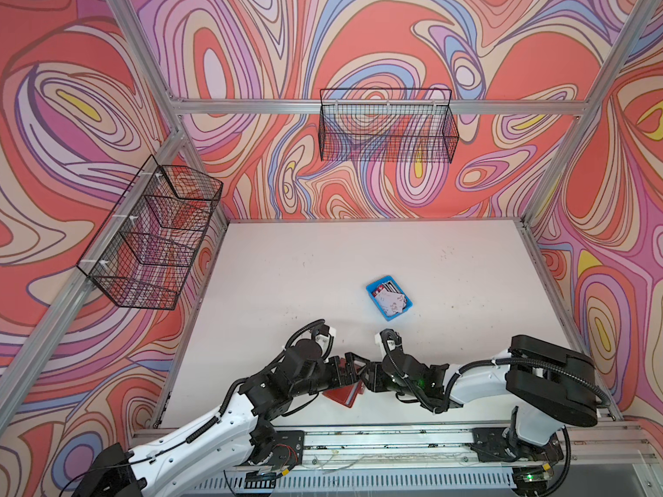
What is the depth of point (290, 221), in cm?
128.2
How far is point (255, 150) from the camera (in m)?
1.053
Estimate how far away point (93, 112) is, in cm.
67.1
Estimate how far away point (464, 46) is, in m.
0.845
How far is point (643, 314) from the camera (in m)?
0.752
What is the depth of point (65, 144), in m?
0.605
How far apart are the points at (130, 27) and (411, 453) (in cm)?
120.8
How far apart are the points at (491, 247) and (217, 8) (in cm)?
107.8
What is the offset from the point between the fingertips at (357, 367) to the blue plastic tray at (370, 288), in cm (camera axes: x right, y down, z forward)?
3.8, -16.7, 22.5
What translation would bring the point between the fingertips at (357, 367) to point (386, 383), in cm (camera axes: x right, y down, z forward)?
6.8, 2.6, -3.6
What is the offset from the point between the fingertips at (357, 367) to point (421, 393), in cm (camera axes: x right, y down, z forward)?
13.6, 0.9, -12.4
